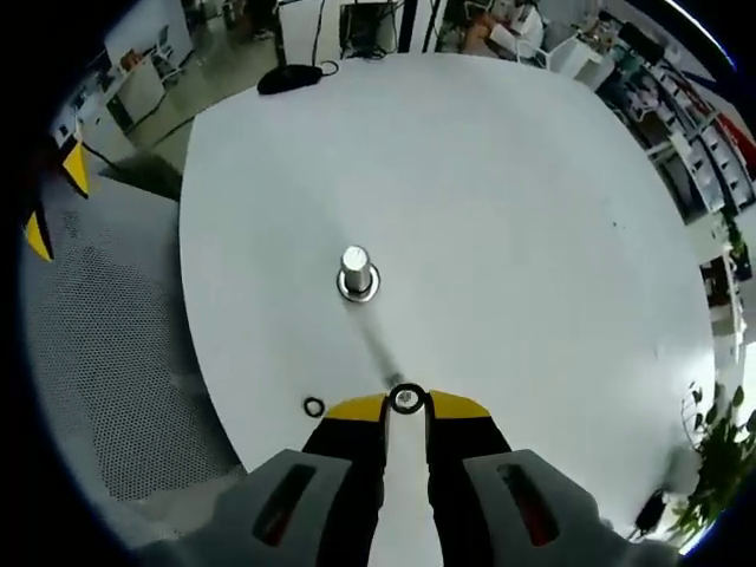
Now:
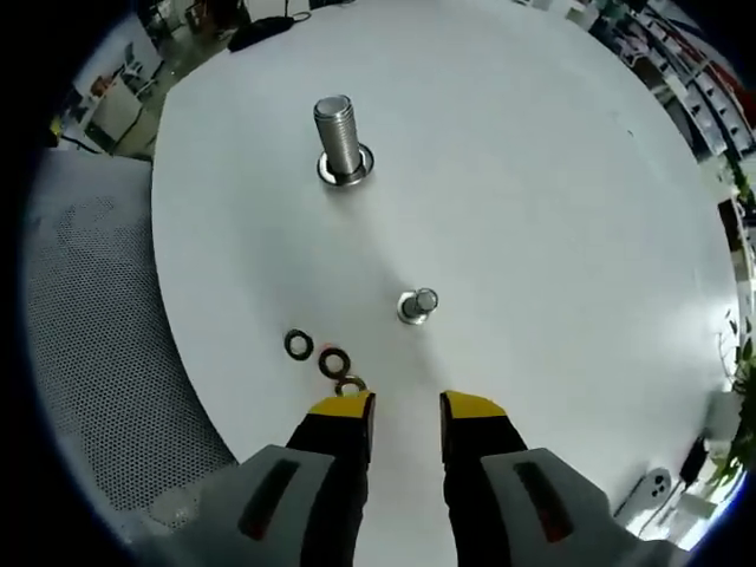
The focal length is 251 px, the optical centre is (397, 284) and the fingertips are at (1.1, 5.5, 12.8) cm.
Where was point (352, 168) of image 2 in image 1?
[364, 287]
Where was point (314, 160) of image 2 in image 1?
[333, 271]
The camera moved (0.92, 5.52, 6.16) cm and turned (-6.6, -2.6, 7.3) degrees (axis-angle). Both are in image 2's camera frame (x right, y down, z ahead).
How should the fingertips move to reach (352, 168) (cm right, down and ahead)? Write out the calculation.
Same point in image 1: (364, 287)
Lens distortion: too large to triangulate
Depth by eye ≈ 14.0 cm
Right of the camera ≈ -2.7 cm
Down from the camera ≈ -7.1 cm
Offset = (right, down, depth) − fingertips = (-2.7, -7.1, 14.0) − (1.1, 5.5, 12.8) = (-3.8, -12.6, 1.2) cm
Between the fingers? no
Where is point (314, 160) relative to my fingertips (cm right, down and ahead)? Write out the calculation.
Same point in image 1: (333, 271)
Lens distortion: too large to triangulate
Depth by eye ≈ 16.2 cm
Right of the camera ≈ -6.1 cm
Down from the camera ≈ -9.2 cm
Offset = (right, down, depth) − fingertips = (-6.1, -9.2, 16.2) − (1.1, 5.5, 12.8) = (-7.2, -14.7, 3.4) cm
Between the fingers? no
